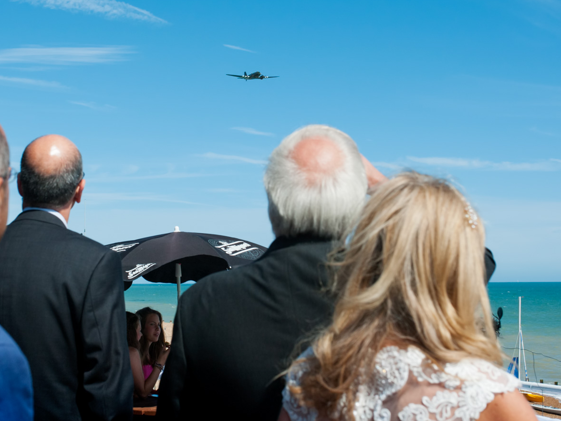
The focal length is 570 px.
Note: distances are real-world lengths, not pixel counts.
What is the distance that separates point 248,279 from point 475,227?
2.31 ft

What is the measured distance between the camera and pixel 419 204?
1.43m

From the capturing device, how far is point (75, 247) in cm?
241

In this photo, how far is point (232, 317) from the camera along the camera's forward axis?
68.7 inches

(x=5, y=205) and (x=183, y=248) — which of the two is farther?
(x=183, y=248)

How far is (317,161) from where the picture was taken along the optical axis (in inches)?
70.6

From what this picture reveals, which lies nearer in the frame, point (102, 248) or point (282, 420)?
point (282, 420)

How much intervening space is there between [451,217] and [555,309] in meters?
80.6

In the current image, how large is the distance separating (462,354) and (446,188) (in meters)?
0.42

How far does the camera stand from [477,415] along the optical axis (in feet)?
4.22

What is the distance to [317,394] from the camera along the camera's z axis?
1.43 metres

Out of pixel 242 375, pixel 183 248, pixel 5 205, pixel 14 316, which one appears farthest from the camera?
pixel 183 248

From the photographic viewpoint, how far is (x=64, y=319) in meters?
2.32

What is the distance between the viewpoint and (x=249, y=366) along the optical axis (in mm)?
1710

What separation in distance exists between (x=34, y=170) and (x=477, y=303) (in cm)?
195

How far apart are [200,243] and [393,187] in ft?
17.2

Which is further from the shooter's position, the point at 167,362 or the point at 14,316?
the point at 14,316

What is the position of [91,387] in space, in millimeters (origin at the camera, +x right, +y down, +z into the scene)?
(-752, 708, 2322)

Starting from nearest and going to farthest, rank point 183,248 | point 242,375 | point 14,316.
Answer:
point 242,375 < point 14,316 < point 183,248

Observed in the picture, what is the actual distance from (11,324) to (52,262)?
0.92 feet

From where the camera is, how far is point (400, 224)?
4.65ft

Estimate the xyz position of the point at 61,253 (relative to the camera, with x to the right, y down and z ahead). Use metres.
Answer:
(-0.89, 0.18, 2.38)

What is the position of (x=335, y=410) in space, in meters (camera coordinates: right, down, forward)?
(0.14, 0.50, 1.41)
